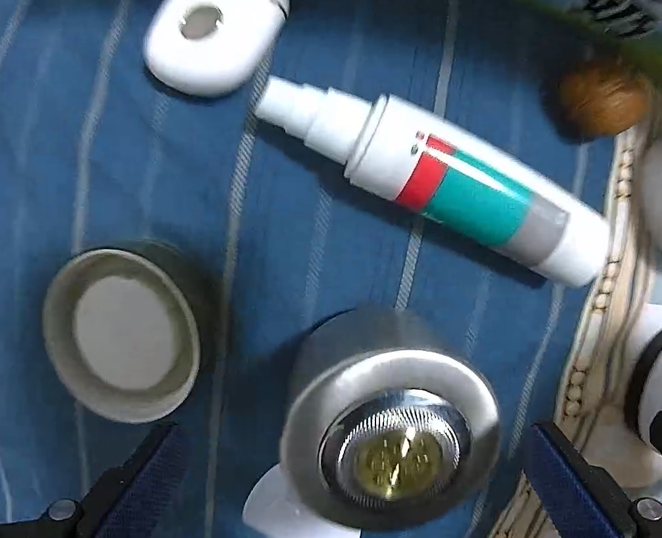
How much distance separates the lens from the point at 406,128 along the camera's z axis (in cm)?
11.0

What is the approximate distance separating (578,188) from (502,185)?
0.157 ft

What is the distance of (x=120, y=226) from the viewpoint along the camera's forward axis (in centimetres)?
11.9

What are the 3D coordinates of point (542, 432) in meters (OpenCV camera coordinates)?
(0.059, 0.045, 0.095)

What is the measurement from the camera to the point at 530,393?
14.3 cm

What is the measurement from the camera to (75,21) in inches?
3.99

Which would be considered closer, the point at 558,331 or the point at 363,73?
the point at 363,73

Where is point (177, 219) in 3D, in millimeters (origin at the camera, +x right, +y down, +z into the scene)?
(-49, -16, 122)

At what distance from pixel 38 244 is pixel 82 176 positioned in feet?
0.097

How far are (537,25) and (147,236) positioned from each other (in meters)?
0.160

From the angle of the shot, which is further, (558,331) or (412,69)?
(558,331)

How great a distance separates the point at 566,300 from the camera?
5.51 inches

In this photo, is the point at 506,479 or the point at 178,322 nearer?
the point at 178,322

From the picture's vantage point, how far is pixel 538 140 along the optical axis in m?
0.128

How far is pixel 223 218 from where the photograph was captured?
0.405ft

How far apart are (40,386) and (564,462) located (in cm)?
18.0

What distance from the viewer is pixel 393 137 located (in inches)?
4.33

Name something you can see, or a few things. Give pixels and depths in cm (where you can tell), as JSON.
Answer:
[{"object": "spray bottle", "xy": [451, 187], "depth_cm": 11.4}, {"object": "metal lid", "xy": [122, 335], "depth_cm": 11.8}, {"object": "silver canister", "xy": [392, 417]}, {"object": "white case", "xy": [214, 32], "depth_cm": 10.3}]
